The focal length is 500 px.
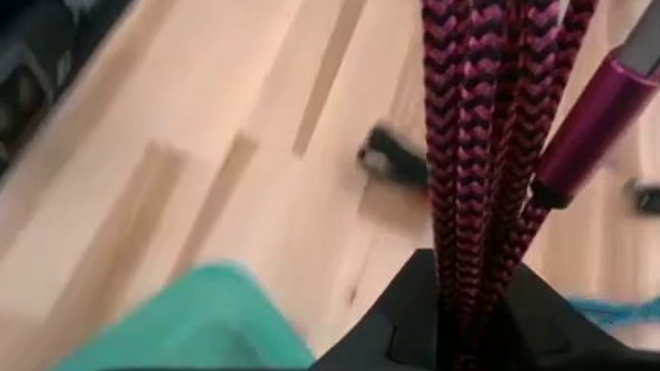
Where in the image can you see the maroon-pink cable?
(489,90)

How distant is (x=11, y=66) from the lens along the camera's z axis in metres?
0.257

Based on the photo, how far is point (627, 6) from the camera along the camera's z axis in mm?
463

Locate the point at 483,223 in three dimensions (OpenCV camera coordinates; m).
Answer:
(0.023, 0.006, 0.072)

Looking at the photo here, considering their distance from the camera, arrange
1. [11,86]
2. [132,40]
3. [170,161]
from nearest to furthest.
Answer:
[11,86]
[170,161]
[132,40]

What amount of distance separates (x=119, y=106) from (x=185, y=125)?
0.130ft

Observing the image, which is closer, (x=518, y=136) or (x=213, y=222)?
(x=518, y=136)

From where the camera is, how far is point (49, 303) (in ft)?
0.872

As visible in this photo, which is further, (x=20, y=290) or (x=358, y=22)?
(x=358, y=22)

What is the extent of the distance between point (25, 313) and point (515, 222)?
0.869ft

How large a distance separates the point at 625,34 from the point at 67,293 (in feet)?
1.635

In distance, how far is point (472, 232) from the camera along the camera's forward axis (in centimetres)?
7.1

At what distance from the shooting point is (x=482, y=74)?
6.1 cm

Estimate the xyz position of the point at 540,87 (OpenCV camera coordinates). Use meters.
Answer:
(0.028, -0.013, 0.063)

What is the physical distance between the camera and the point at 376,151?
1.011 feet

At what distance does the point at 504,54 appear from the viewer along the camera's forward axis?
64mm

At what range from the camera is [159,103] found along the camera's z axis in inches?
12.74

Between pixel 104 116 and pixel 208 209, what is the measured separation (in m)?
0.085
